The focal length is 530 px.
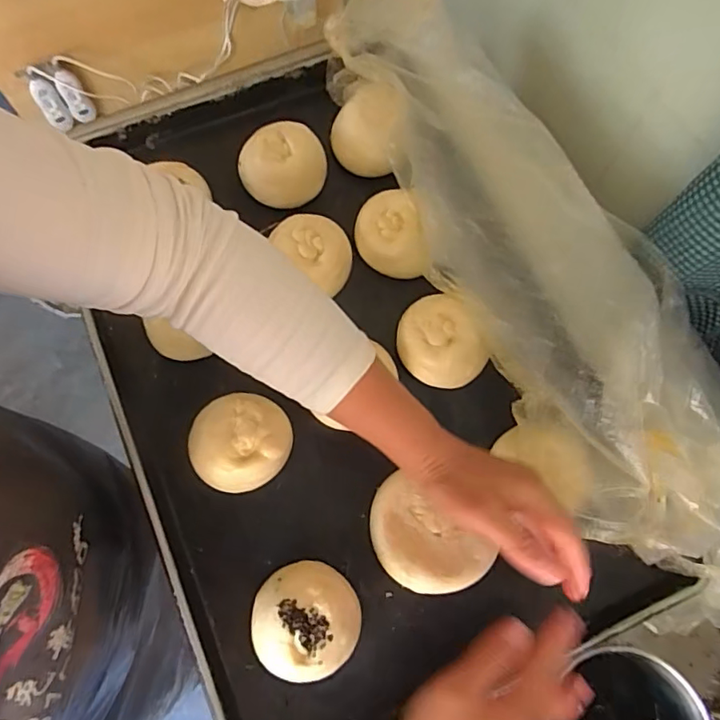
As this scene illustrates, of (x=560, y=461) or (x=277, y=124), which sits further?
(x=277, y=124)

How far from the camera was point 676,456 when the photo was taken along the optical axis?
40.6 cm

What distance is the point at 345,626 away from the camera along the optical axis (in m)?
0.380

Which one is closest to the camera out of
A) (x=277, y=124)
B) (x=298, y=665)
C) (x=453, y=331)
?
(x=298, y=665)

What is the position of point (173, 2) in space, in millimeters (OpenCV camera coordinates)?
(-300, -571, 863)

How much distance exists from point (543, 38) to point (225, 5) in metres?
0.544

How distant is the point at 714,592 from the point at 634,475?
119 mm

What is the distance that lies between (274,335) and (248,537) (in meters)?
0.217

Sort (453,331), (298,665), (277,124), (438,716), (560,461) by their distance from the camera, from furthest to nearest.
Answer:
(277,124), (453,331), (560,461), (298,665), (438,716)

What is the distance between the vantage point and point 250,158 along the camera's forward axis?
50.7cm

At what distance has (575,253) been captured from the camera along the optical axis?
44.1 centimetres

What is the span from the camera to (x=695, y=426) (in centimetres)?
42.4

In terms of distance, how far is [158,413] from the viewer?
1.609 ft

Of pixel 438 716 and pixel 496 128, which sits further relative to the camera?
pixel 496 128

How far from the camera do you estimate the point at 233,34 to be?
2.974 ft

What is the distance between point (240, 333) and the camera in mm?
342

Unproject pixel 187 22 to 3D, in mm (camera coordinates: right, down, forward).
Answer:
(-285, -555, 887)

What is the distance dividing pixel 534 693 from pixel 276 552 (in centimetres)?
23.2

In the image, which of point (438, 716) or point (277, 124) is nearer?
point (438, 716)

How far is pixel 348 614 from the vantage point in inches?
15.19

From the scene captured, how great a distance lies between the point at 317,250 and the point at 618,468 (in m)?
0.300

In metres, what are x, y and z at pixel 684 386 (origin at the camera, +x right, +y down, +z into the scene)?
(0.257, 0.022, 0.428)

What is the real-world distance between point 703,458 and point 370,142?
0.388 metres
